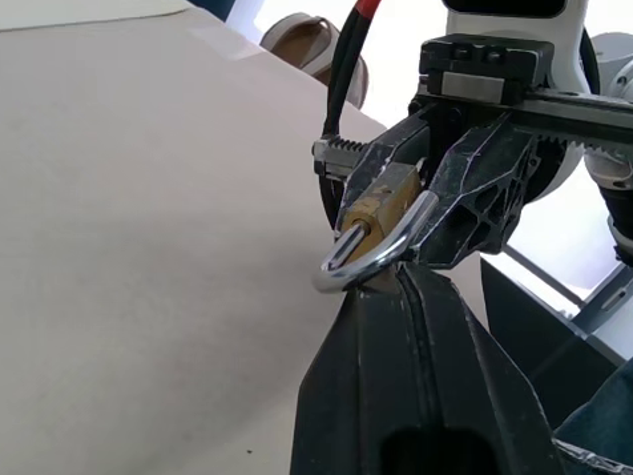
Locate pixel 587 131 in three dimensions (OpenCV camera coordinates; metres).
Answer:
(0.077, -0.031, 0.145)

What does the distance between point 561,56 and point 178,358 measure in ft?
0.585

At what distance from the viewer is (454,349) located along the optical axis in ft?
0.220

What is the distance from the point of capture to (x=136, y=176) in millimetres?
299

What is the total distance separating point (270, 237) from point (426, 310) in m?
0.247

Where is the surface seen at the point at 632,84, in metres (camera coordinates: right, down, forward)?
(0.144, -0.070, 0.230)

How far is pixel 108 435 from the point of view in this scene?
17.2 cm

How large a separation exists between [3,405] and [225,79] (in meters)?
0.401

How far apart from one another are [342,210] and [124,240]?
0.549 ft

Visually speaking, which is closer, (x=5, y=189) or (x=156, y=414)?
(x=156, y=414)

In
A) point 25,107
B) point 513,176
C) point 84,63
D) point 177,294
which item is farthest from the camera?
point 84,63

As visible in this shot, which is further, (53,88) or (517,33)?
(53,88)

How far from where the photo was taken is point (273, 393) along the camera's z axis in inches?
8.64

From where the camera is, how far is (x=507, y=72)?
155 millimetres

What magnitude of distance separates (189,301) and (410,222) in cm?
15.5

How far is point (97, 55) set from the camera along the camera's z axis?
1.328ft

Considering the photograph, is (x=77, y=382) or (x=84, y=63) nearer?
(x=77, y=382)

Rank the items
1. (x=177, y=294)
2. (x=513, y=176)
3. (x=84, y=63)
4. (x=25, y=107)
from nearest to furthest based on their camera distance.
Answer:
(x=513, y=176) < (x=177, y=294) < (x=25, y=107) < (x=84, y=63)

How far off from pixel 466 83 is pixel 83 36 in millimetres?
359

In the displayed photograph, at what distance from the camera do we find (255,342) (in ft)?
0.784

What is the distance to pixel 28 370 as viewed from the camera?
6.95 inches

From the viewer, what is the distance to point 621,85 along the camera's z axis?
23.1 cm

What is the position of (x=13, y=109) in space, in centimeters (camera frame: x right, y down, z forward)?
(-16.2, -6.9, 29.2)
